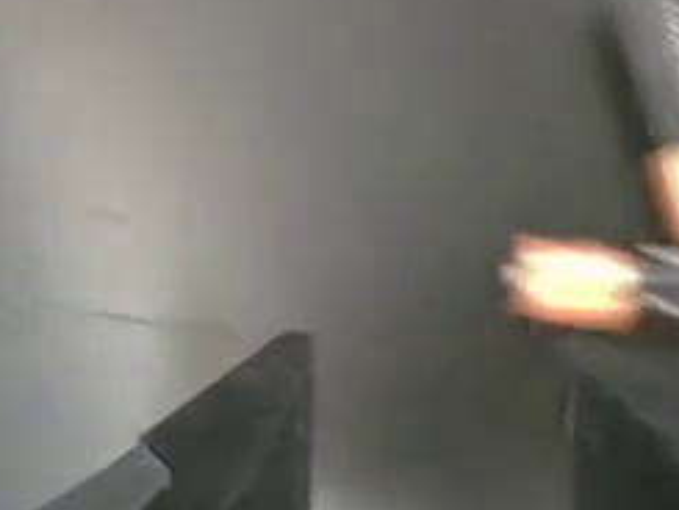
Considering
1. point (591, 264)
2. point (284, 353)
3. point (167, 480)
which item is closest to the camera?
point (167, 480)

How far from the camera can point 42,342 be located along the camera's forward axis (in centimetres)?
17.8

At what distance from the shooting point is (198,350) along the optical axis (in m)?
0.174

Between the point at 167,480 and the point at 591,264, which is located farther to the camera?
the point at 591,264

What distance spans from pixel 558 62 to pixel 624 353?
5.7cm

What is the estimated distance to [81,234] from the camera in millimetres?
178

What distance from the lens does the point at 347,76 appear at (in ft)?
0.574

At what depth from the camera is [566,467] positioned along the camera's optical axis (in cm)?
16.6

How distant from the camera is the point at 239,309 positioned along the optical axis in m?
0.174

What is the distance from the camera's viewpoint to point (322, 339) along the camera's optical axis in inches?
6.77

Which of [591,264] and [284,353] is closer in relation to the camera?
[284,353]

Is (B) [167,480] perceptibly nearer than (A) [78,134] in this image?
Yes

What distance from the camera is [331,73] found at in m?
0.175

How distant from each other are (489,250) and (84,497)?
0.114 metres

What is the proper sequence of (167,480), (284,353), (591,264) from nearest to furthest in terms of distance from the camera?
(167,480)
(284,353)
(591,264)

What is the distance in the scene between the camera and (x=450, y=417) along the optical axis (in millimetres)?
169

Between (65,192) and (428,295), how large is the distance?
2.93 inches

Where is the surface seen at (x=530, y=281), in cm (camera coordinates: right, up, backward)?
(3.6, -0.5, -16.7)

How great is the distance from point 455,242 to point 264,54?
5.3 cm

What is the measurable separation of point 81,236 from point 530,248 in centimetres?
8.7

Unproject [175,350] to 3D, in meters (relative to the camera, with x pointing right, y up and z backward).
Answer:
(-0.031, -0.018, -0.175)

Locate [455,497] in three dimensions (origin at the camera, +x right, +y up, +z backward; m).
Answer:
(0.022, -0.045, -0.168)
